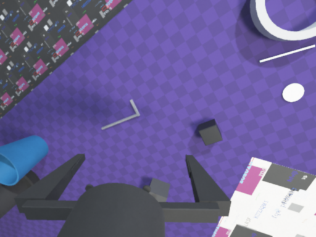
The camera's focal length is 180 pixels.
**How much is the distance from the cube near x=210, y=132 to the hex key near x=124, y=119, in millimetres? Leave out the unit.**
140

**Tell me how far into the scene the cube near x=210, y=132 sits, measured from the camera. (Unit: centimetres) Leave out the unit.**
25.0

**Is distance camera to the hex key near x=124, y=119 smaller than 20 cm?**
no

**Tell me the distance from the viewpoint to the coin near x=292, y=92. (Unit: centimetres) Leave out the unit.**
23.1

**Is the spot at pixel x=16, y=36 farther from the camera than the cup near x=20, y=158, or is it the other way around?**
spot at pixel x=16, y=36

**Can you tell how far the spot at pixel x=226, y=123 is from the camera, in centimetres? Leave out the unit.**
26.7

